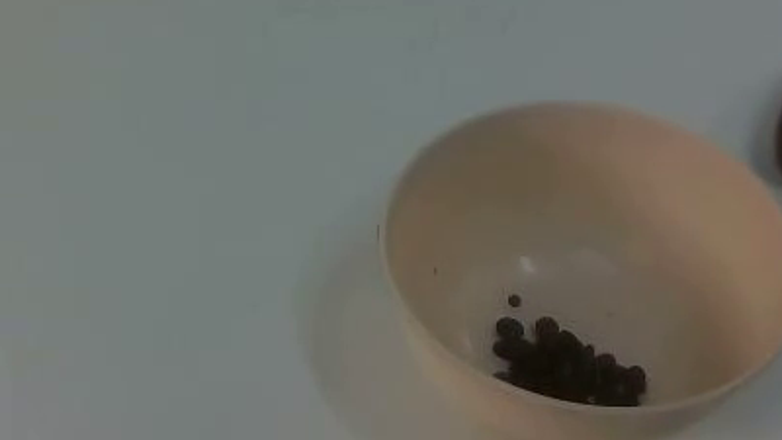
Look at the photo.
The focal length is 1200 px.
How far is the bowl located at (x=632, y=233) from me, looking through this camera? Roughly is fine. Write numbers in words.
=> Nineteen inches.
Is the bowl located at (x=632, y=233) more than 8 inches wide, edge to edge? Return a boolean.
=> False
